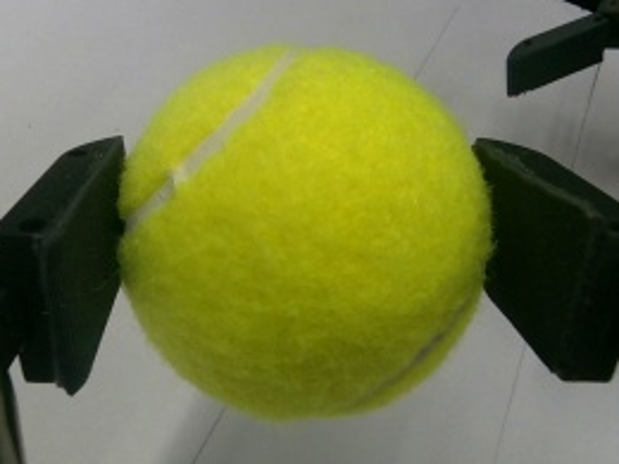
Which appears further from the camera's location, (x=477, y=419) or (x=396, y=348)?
(x=477, y=419)

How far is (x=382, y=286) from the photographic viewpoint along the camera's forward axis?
0.271 feet

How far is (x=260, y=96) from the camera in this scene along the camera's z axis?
83mm

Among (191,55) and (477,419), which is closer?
(477,419)

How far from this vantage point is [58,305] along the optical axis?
75 mm

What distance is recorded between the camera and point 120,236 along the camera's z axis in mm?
98

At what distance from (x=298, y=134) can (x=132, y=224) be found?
0.115ft

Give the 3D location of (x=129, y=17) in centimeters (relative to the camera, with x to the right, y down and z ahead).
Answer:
(-9.5, -11.4, 26.3)

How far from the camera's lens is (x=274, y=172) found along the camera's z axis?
0.080 m

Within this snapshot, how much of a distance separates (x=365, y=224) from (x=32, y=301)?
0.170 ft

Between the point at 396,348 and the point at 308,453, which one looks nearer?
the point at 396,348

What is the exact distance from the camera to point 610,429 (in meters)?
0.212

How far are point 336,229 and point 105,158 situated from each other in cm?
4.6

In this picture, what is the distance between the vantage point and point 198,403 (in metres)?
0.176

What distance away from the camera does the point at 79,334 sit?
82 millimetres

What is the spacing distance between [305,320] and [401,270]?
0.056 ft

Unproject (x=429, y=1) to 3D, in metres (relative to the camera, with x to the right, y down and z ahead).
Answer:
(0.077, -0.149, 0.337)
